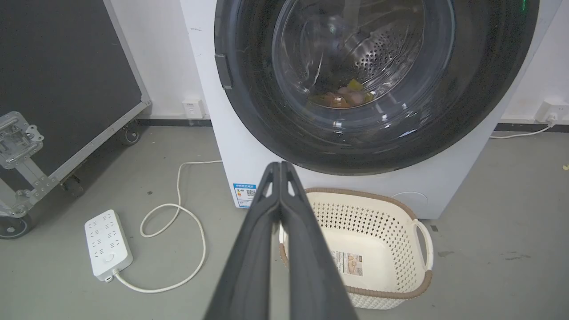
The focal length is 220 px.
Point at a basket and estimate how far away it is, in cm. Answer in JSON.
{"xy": [370, 225], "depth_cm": 60.2}
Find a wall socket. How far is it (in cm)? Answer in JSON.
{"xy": [192, 105], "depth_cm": 110.4}
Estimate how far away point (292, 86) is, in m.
0.46
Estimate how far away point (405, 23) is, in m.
0.36
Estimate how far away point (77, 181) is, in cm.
82.2
